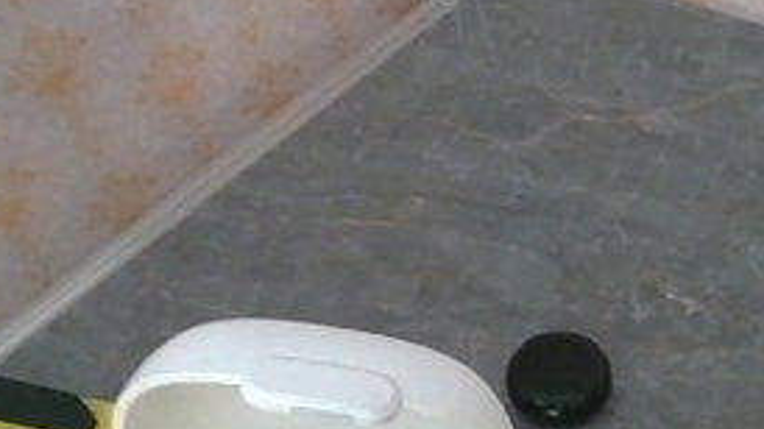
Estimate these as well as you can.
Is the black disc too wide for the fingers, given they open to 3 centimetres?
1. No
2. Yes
2
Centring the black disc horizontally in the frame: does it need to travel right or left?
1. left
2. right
1
